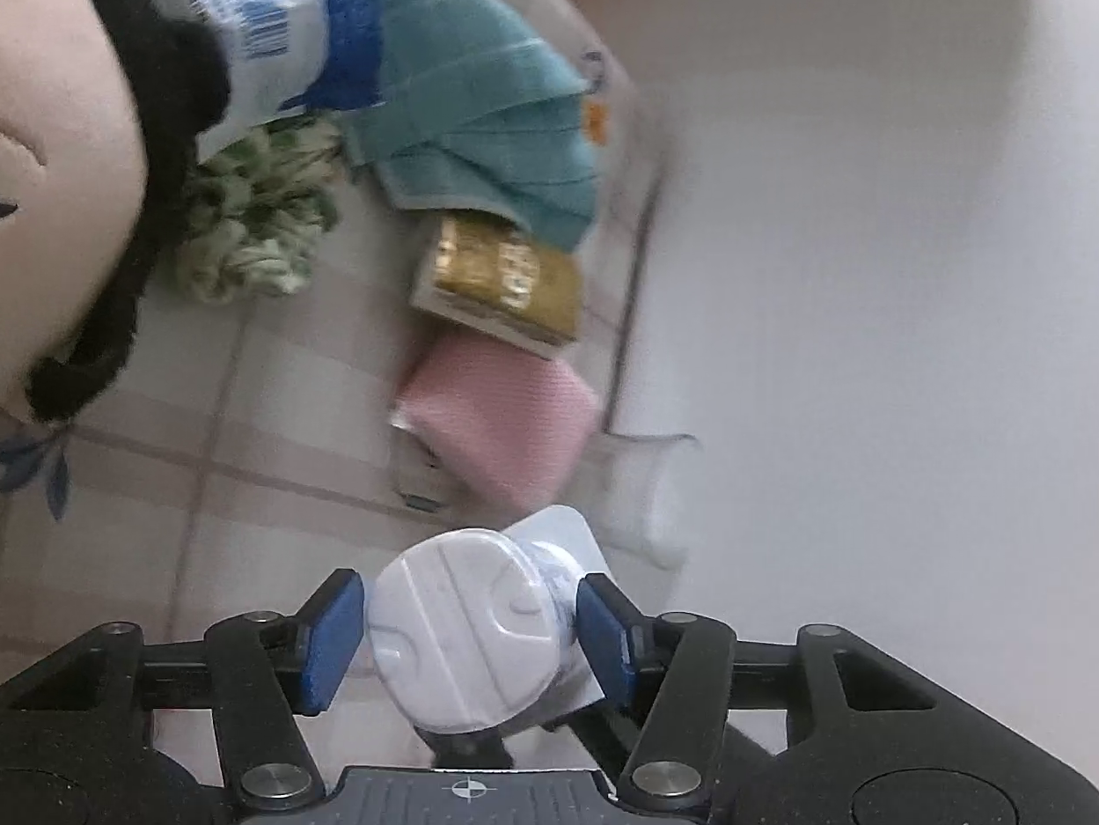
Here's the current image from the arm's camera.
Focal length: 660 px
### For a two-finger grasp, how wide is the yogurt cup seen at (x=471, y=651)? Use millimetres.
39 millimetres.

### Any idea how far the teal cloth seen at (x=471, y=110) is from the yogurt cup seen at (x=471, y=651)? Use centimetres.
21.6 centimetres.

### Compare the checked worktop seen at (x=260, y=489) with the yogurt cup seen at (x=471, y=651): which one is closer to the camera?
The yogurt cup.

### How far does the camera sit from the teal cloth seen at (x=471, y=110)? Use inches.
9.7 inches.

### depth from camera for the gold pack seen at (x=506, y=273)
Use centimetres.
27.1 centimetres.

